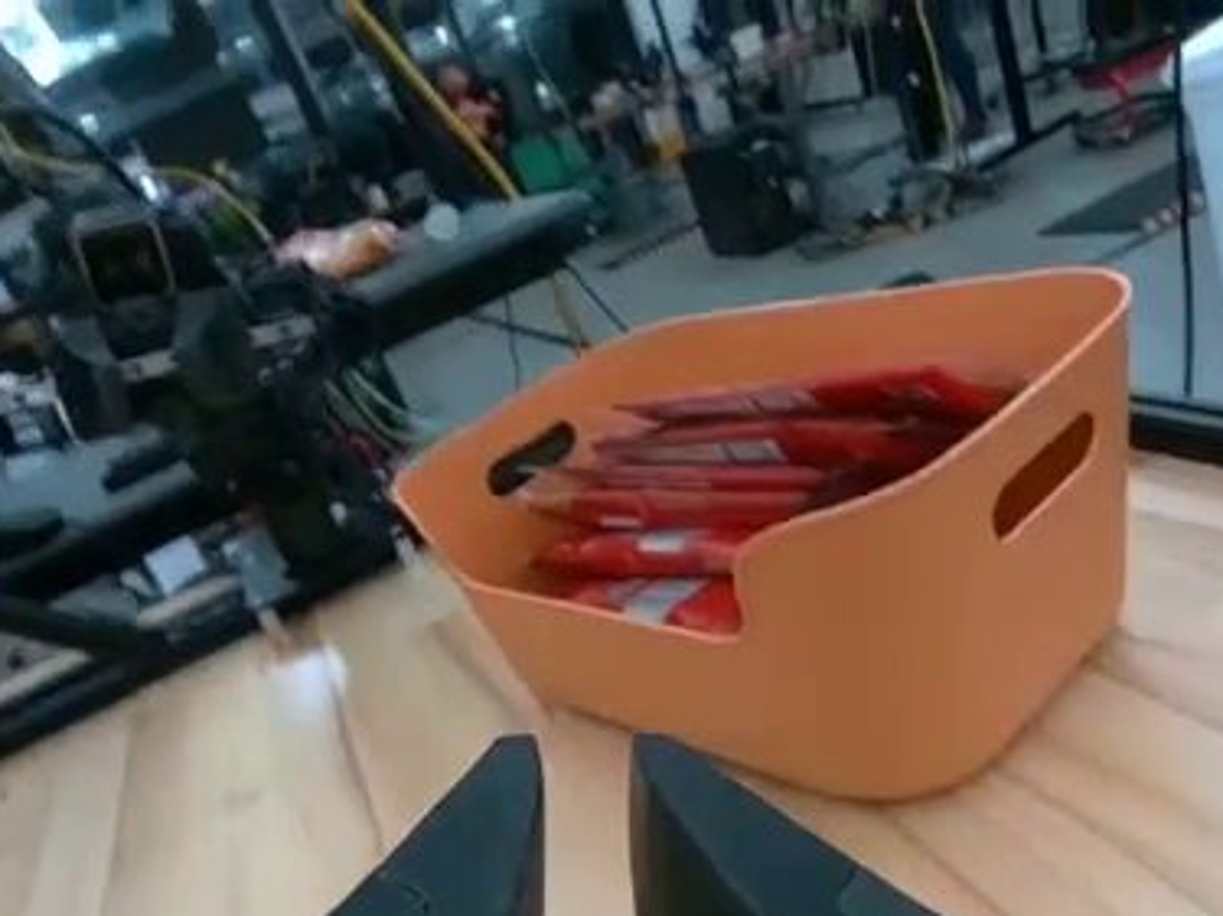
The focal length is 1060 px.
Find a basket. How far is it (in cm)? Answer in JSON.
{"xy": [934, 598], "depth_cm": 29.5}
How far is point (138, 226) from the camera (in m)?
0.56
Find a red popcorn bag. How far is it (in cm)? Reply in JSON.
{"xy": [650, 552], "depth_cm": 42.9}
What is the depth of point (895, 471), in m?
0.36
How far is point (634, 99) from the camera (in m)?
4.50
